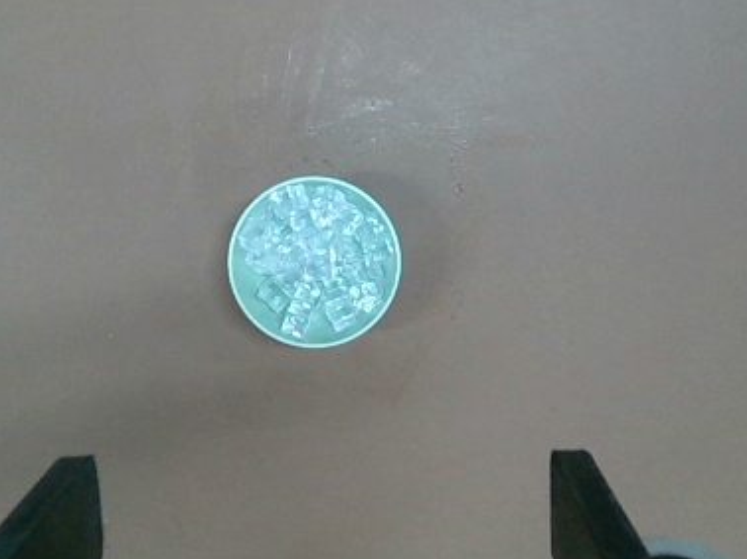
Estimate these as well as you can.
How long is a straight line from the fingertips to the pale green bowl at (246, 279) in meters? Return JSON.

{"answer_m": 0.444}

